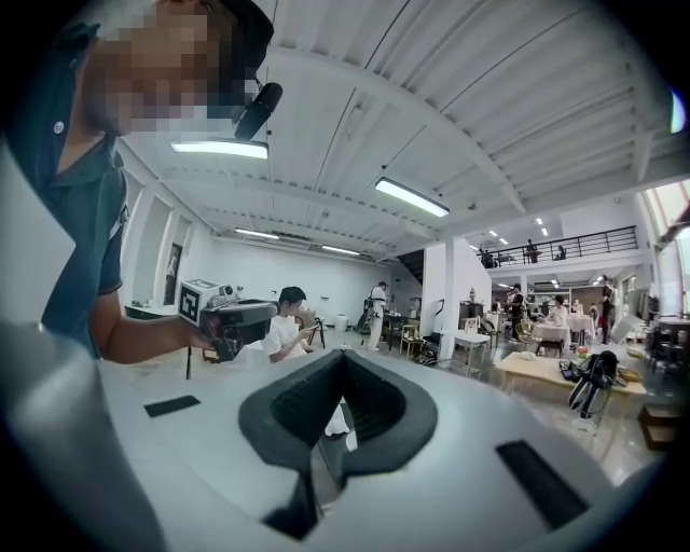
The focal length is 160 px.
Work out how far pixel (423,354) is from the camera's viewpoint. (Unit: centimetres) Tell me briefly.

The camera sees pixel (423,354) at a depth of 295.0 centimetres.

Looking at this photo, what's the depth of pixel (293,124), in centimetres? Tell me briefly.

From where the picture was taken, pixel (293,124) is about 127.6 centimetres away.

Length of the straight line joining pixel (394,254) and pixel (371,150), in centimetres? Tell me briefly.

Straight-line distance, pixel (394,254) to pixel (371,150): 376.0 centimetres.

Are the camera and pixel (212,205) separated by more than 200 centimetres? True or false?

true

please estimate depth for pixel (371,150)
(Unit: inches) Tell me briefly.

Measured from the camera, pixel (371,150) is 62.1 inches away.

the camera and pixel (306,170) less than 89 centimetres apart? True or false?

false

